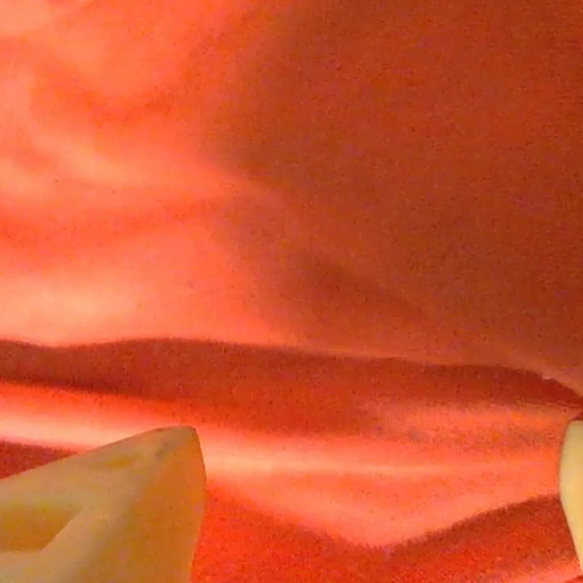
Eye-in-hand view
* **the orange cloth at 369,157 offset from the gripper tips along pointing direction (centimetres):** 2.2
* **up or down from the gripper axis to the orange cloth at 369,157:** up
